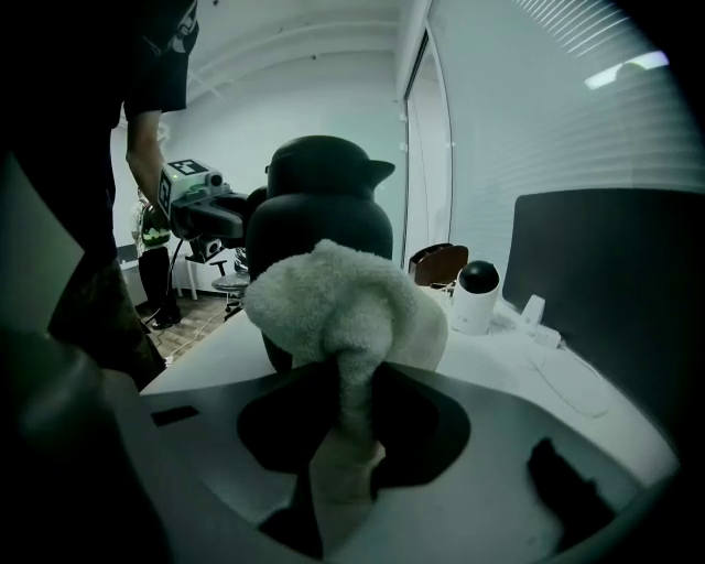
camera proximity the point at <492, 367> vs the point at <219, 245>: the point at <492, 367>
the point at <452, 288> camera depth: 37.7 centimeters
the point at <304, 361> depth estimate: 9.1 centimeters
